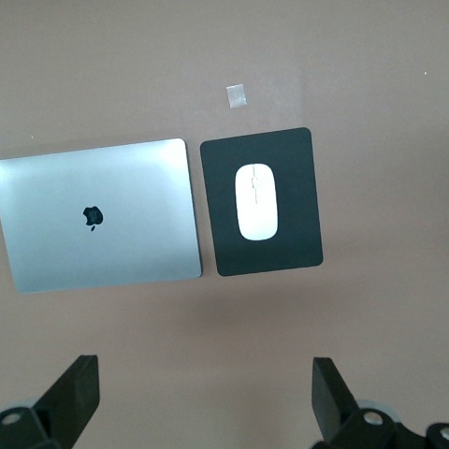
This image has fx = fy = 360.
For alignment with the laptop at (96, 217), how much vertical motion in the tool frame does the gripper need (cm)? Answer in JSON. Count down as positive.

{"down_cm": -4.5}

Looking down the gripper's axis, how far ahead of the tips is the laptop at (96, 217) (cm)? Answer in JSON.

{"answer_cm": 39.4}

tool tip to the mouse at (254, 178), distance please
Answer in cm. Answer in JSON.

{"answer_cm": 40.3}

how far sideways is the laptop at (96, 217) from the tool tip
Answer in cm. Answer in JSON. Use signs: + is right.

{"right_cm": -19.3}

